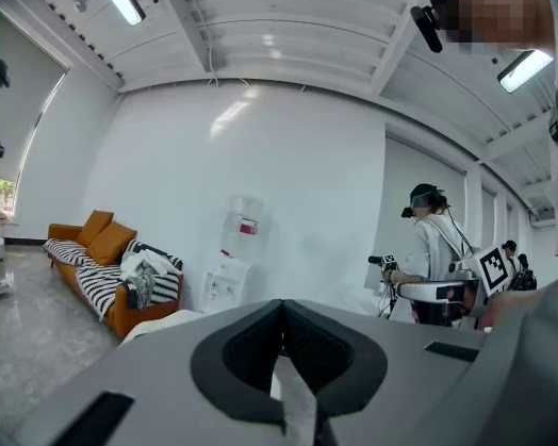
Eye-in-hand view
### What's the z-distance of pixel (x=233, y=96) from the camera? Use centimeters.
151.1 cm

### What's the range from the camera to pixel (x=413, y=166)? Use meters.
1.501 m

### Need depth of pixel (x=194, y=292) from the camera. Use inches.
52.2 in

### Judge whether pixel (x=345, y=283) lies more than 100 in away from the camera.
no

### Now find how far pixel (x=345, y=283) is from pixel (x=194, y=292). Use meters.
1.366 m

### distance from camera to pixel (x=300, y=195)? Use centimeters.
136.9 cm

